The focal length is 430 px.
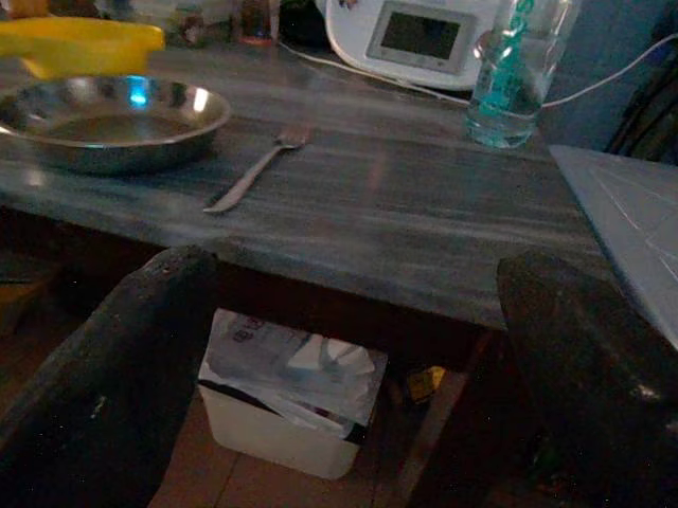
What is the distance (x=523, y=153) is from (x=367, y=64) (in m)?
0.24

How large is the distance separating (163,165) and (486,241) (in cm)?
21.8

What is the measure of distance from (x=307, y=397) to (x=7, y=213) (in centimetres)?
51.0

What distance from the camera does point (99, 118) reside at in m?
0.34

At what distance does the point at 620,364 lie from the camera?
61 mm

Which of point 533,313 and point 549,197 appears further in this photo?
point 549,197

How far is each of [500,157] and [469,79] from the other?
0.17m

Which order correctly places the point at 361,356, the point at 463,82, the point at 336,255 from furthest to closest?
the point at 361,356
the point at 463,82
the point at 336,255

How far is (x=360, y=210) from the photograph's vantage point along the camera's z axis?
28.1 centimetres

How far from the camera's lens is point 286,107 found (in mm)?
440

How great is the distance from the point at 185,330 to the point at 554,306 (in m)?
0.07

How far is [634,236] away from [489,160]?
133 millimetres

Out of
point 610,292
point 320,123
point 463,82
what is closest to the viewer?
point 610,292

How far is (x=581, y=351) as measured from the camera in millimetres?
68

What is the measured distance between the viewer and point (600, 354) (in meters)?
0.06

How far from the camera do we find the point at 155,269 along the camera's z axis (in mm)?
79

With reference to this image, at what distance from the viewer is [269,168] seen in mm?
315

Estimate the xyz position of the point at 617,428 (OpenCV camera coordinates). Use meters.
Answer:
(0.040, 0.026, 0.061)

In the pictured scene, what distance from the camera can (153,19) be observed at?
0.58 metres

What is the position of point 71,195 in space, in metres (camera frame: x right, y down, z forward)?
(-0.163, -0.031, 0.257)

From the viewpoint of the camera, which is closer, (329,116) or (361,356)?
(329,116)

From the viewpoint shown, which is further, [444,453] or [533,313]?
[444,453]

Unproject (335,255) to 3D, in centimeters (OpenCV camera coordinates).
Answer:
(-0.3, 0.5, 23.7)
